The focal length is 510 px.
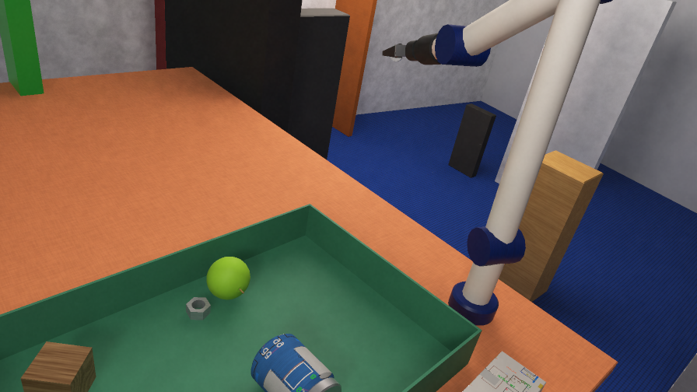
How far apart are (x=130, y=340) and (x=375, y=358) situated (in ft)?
1.18

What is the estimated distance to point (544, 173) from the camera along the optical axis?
73.65 inches

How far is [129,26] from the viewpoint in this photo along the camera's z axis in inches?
95.05

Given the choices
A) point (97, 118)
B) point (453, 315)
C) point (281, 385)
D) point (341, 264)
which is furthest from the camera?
point (97, 118)

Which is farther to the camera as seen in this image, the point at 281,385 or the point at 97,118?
the point at 97,118

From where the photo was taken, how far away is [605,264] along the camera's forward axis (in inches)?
95.87

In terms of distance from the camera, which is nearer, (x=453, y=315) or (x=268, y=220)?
(x=453, y=315)

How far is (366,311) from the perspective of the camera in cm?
86.0

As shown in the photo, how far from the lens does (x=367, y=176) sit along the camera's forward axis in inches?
109.99

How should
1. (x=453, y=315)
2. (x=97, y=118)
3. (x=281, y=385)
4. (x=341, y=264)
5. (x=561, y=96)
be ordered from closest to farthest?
(x=281, y=385), (x=561, y=96), (x=453, y=315), (x=341, y=264), (x=97, y=118)

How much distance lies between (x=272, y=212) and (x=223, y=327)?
337 mm

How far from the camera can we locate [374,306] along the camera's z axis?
87.5 cm

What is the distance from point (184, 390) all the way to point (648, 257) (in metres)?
2.56

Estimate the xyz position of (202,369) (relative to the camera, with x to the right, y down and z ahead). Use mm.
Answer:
(-203, 242, 707)

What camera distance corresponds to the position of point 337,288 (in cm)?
89.6

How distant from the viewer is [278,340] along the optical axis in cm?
67.5

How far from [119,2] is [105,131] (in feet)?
4.55

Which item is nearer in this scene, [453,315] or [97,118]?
[453,315]

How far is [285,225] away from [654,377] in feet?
5.36

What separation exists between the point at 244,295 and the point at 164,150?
0.54m

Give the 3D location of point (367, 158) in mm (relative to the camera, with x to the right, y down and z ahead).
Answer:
(112, -222, 2983)

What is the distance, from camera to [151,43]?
251.1 centimetres

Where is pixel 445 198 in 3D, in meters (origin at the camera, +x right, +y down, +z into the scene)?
(0.520, 0.015, 2.722)
